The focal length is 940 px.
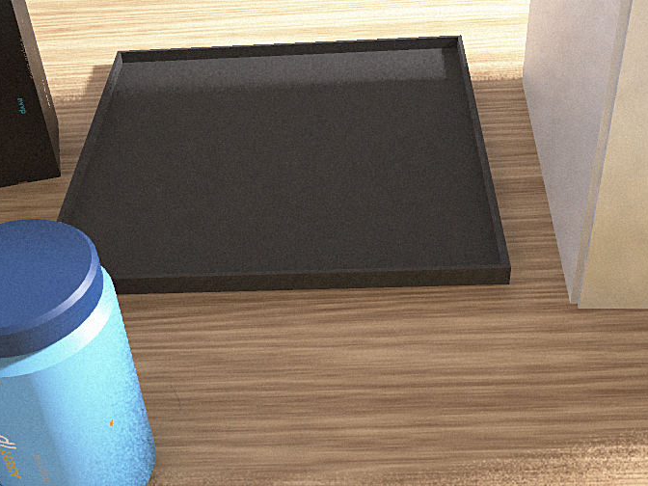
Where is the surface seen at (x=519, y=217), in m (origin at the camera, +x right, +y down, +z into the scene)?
(0.113, -0.015, 0.551)

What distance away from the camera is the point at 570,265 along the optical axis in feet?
1.622

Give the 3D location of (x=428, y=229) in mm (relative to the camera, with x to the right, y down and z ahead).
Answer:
(60, -8, 542)

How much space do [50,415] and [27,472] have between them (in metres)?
0.036

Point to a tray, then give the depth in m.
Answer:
(289,170), 0.593 m

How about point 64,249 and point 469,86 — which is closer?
point 64,249

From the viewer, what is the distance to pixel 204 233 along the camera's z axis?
1.799ft

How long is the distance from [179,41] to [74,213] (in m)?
0.222

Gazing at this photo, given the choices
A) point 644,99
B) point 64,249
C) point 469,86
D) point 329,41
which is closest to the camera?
point 64,249

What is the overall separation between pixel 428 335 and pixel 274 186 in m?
0.153

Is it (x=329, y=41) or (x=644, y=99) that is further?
(x=329, y=41)

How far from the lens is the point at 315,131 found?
62.5 cm

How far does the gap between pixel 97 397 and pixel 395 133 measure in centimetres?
32.0

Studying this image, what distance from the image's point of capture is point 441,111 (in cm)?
63.6

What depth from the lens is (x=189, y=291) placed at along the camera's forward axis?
1.687 feet

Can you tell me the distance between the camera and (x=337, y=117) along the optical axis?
63.7 centimetres

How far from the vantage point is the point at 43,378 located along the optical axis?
0.337 meters

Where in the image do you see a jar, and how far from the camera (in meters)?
(40, 357), 0.334 meters

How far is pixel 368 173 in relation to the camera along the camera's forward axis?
23.08 inches
